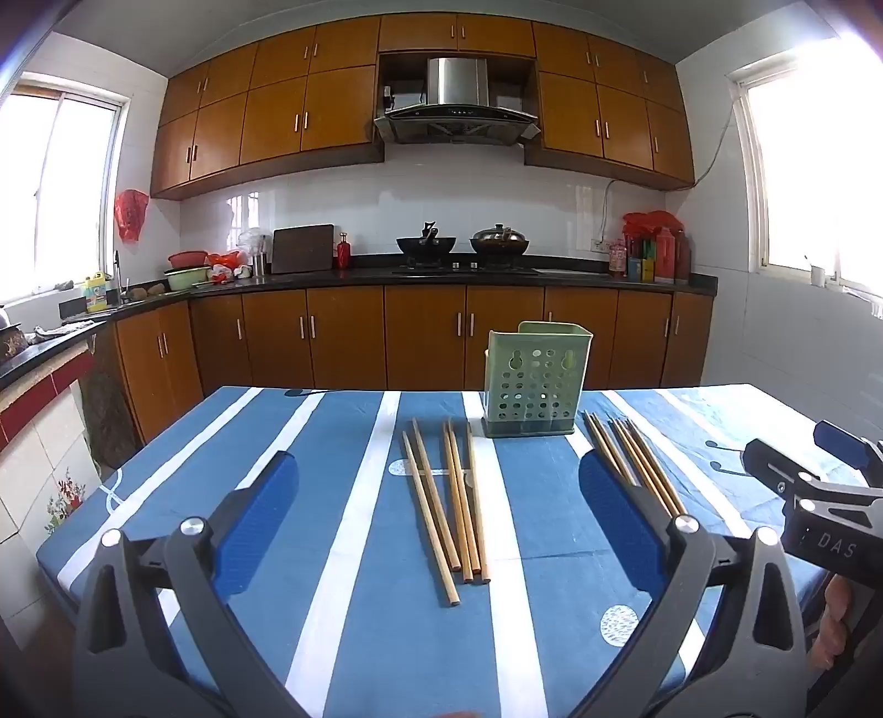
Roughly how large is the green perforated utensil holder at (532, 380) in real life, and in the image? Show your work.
Actual size ≈ 15.7 cm
Edge pixels: (532, 436), (541, 321)
Apparent size = √((541 - 532)² + (436 - 321)²) = 115 px
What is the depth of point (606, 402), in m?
0.54
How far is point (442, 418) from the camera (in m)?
0.49
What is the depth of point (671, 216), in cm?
178.1
